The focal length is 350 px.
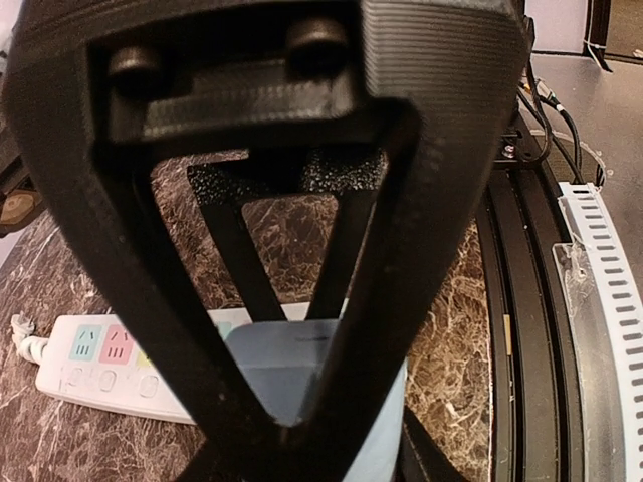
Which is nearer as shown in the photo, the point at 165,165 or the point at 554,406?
the point at 554,406

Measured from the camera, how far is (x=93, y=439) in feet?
0.69

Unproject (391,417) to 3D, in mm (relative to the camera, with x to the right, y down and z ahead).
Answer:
(17, 37, 66)

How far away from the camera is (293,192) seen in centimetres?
11.2

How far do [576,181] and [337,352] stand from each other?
1.076 ft

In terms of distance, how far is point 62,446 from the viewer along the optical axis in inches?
8.19

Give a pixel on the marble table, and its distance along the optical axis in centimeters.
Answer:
(281, 231), 30.5 centimeters

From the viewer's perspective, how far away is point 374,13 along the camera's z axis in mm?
29

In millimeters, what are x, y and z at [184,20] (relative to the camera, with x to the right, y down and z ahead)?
(-14, -23, 30)

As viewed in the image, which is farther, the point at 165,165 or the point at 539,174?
the point at 165,165

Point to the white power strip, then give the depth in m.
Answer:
(100, 367), 0.220 m

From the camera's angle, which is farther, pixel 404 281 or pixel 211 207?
pixel 211 207

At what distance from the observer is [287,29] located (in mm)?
33

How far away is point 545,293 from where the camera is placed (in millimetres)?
205

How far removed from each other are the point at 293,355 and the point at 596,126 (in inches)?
16.80

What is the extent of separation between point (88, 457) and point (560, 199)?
44.9 centimetres

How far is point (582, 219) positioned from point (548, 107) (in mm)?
172

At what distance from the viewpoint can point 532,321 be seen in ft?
0.63

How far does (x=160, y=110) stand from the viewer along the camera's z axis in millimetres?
38
